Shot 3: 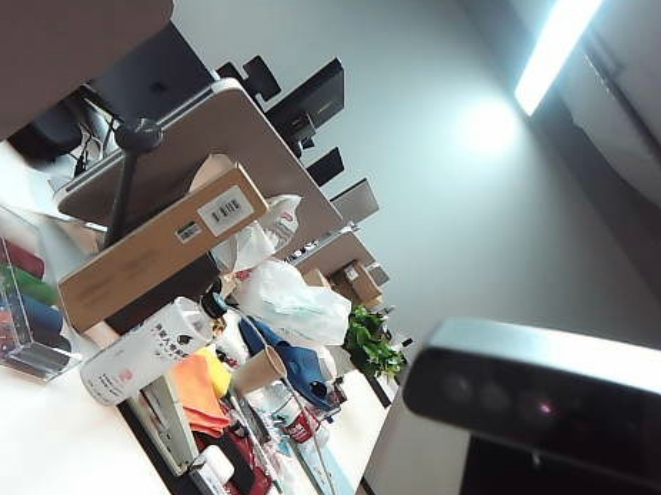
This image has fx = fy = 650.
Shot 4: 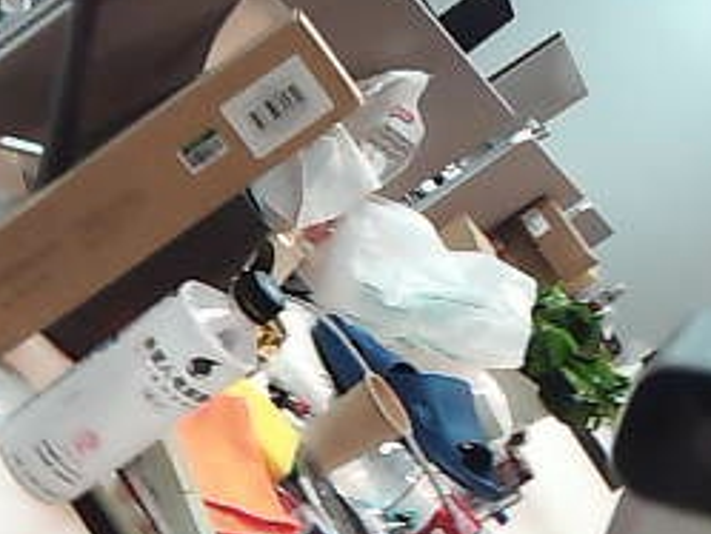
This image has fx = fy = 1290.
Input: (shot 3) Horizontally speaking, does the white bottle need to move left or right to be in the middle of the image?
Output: right
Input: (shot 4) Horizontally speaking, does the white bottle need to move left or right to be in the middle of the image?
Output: right
